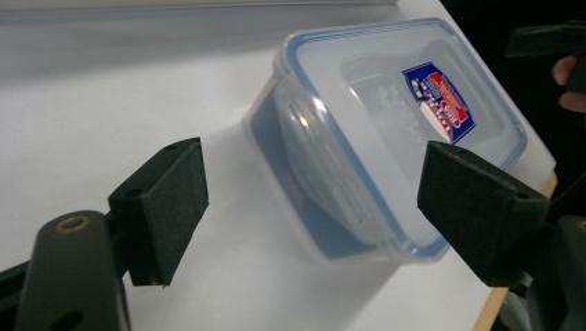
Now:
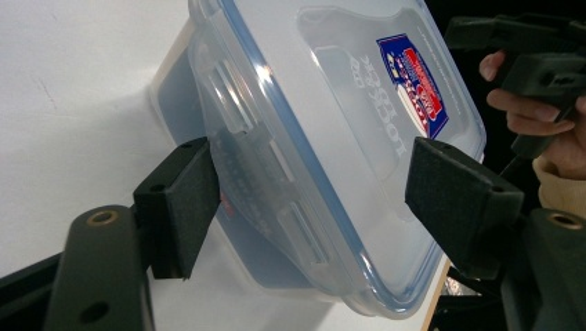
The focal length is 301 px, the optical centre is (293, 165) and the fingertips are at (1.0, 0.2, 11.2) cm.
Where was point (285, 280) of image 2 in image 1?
[344, 247]
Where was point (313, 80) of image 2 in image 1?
[352, 106]
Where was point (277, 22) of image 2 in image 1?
[328, 72]
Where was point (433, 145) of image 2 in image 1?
[448, 149]
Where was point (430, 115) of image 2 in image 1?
[454, 123]
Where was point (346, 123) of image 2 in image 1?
[377, 132]
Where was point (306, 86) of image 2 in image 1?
[349, 110]
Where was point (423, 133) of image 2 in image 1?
[446, 137]
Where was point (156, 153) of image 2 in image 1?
[250, 162]
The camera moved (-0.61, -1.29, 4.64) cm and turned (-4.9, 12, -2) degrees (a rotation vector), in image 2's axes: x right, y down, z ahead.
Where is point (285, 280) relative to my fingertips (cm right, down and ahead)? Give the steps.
Match in image 1: (344, 247)
Lens distortion: small
Without the rotation = (344, 247) rotated by (4.9, -12, 2) degrees = (278, 220)
Shift in y = 220 - 280 = -60 px
Pixels from centre = 220 - 165 = 55 px
Depth = (focal length * move down - pixels from centre * move ahead) / shift = (301 * (-1.29) - 55 * 4.64) / (-60) = (-388.29 - 255.2) / (-60) = -643.49 / (-60) = 10.7 cm
Right of the camera = (x - centre x) * depth / focal length = (285 - 293) * 10.7 / 301 = -0.3 cm
Down from the camera = (y - centre y) * depth / focal length = (280 - 165) * 10.7 / 301 = 4.1 cm
Offset = (right, down, depth) - fingertips = (-0.3, 4.1, 10.7) - (1.0, 0.2, 11.2) = (-1.3, 3.9, -0.5) cm
Between the fingers? no
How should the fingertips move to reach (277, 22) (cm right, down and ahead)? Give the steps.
Match in image 1: (328, 72)
Lens distortion: small
Without the rotation = (328, 72) rotated by (4.9, -12, 2) degrees = (269, 43)
Shift in y = 43 - 22 = 21 px
Pixels from centre = 43 - 165 = -122 px
Depth = (focal length * move down - pixels from centre * move ahead) / shift = (301 * (-1.29) - (-122) * 4.64) / 21 = (-388.29 - (-566.08)) / 21 = 177.79 / 21 = 8.5 cm
Right of the camera = (x - centre x) * depth / focal length = (277 - 293) * 8.5 / 301 = -0.5 cm
Down from the camera = (y - centre y) * depth / focal length = (22 - 165) * 8.5 / 301 = -4.0 cm
Offset = (right, down, depth) - fingertips = (-0.5, -4.0, 8.5) - (1.0, 0.2, 11.2) = (-1.5, -4.2, -2.7) cm
Between the fingers? no
